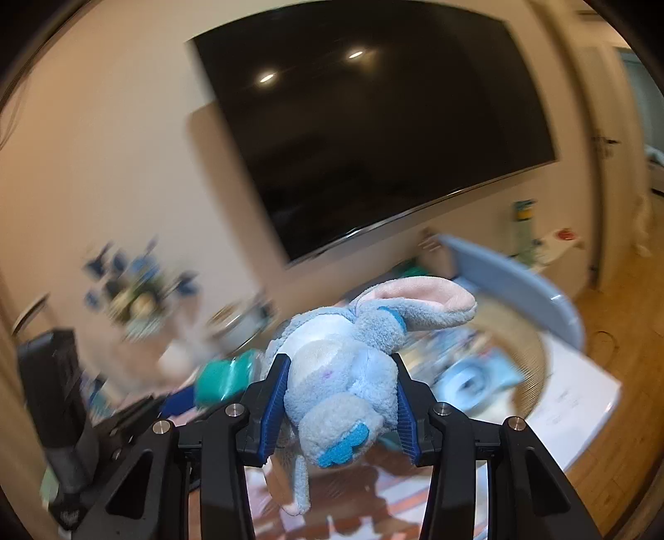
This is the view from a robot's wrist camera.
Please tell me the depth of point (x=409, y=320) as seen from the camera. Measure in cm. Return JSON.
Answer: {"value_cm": 13.4}
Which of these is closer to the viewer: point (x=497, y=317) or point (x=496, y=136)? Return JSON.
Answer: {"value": "point (x=497, y=317)"}
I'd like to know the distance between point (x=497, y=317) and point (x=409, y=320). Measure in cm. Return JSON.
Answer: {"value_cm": 32.9}
